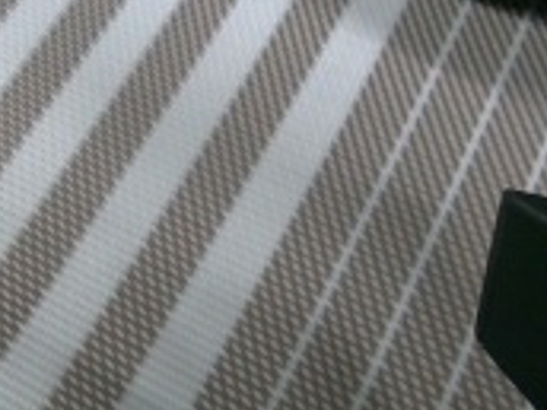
In this photo, of the spot at (x=20, y=39) and the spot at (x=341, y=389), the more distant one is the spot at (x=20, y=39).
The camera depth at the spot at (x=33, y=87) is 5.7 in.
The camera depth at the spot at (x=389, y=182) is 5.6 in.
The spot at (x=198, y=49) sits 6.0 in from the camera.
From the viewpoint of this photo, the spot at (x=87, y=42) is 5.9 in away.
The spot at (x=256, y=205) is at a depth of 5.4 in.
